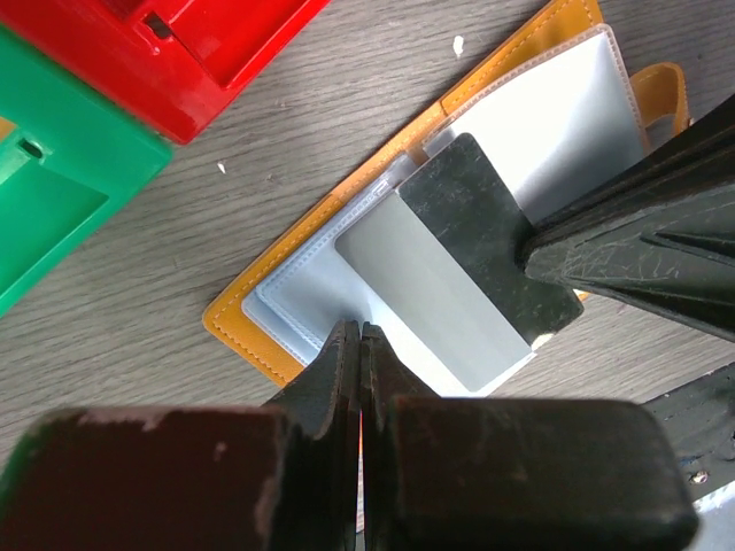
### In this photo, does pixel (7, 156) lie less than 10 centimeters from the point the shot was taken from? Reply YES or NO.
YES

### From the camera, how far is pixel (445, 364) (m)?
0.165 meters

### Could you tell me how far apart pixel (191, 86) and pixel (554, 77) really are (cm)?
11.2 centimeters

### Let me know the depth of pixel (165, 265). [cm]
13.4 centimeters

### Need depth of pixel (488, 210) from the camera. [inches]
5.8 inches

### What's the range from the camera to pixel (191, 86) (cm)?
8.3 centimeters

